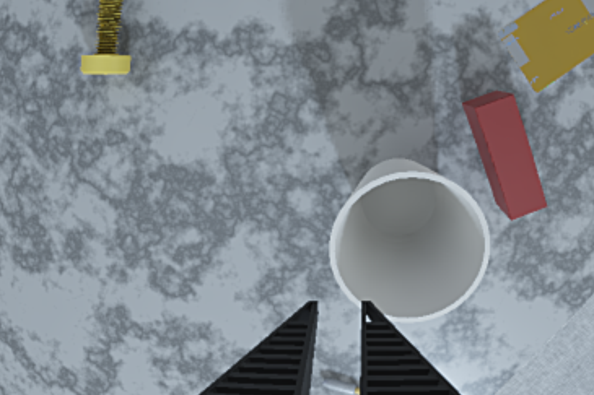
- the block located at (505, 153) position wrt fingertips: 10.2 centimeters to the right, 2.0 centimeters up and 14.5 centimeters forward
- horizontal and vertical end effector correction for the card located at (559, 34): 15.2 centimeters to the right and 9.9 centimeters up
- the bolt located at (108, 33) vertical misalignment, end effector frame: 10.5 centimeters up
